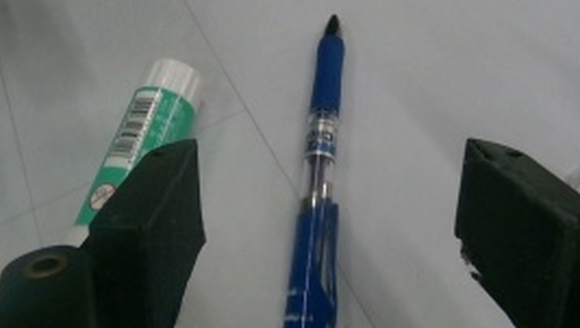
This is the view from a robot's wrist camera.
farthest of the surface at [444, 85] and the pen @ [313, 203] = The surface at [444, 85]
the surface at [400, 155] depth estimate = 7.0 in
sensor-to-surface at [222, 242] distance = 6.6 in
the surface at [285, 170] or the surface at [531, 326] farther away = The surface at [285, 170]
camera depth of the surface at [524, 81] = 7.4 in
